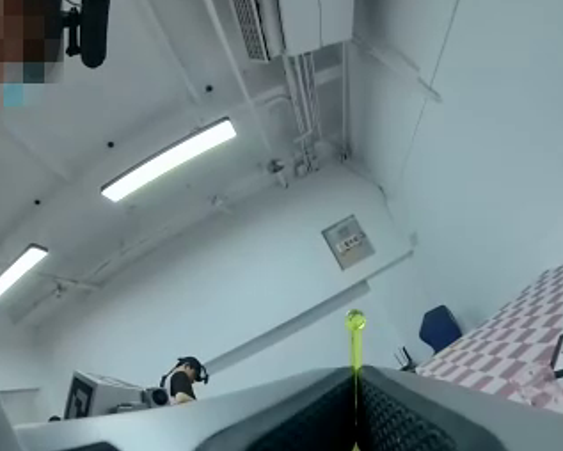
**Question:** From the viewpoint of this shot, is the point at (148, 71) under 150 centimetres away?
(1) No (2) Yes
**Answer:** (1) No

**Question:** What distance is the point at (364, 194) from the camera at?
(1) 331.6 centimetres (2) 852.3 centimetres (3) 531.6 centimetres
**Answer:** (1) 331.6 centimetres

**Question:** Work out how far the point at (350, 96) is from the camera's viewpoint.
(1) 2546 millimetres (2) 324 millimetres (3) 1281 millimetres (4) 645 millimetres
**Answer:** (1) 2546 millimetres

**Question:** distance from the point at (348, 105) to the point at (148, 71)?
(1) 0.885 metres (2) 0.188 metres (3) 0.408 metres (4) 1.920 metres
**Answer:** (4) 1.920 metres

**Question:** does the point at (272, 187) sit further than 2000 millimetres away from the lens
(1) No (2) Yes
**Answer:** (2) Yes

